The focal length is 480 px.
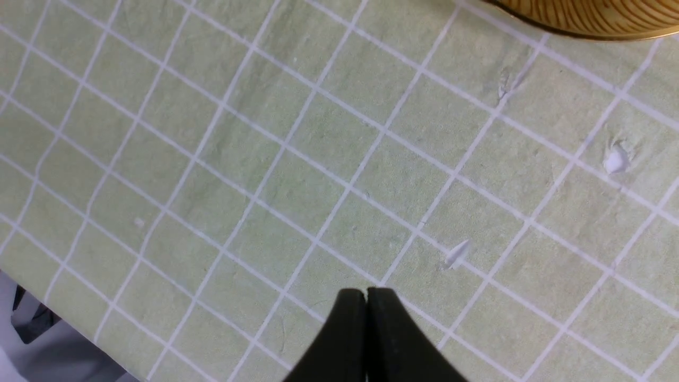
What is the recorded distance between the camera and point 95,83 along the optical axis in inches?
12.73

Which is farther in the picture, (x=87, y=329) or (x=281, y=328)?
(x=87, y=329)

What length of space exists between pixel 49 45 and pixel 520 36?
11.99 inches

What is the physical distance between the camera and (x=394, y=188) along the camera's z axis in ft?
0.931

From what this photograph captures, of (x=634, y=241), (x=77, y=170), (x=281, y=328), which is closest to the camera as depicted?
(x=634, y=241)

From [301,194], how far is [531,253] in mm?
138

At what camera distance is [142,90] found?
31.5 cm

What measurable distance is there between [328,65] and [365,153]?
0.185 ft

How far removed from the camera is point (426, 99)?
0.275 meters

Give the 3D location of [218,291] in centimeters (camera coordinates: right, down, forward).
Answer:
(-8.6, 6.0, 31.6)

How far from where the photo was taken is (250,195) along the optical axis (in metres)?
0.305

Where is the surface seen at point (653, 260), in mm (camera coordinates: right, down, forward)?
(160, 32, 255)

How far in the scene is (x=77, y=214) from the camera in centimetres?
33.6

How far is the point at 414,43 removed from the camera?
27.3 centimetres

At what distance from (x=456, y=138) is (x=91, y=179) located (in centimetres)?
24.5

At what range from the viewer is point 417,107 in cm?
27.6

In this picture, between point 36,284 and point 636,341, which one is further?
point 36,284

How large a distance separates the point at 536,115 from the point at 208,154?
19.8 centimetres

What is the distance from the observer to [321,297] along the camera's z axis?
11.82 inches

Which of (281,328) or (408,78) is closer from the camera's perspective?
(408,78)

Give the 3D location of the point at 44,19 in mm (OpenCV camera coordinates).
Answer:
(-208, -123, 328)

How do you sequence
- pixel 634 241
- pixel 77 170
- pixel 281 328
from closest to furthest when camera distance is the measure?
pixel 634 241, pixel 281 328, pixel 77 170

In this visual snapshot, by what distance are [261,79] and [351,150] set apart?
0.235 ft
